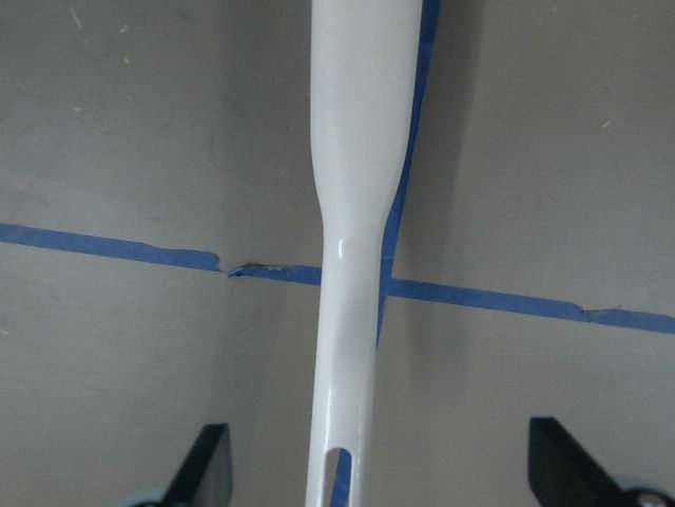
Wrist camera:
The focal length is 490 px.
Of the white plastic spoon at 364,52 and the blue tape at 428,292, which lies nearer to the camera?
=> The white plastic spoon
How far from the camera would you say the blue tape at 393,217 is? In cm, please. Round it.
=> 24cm
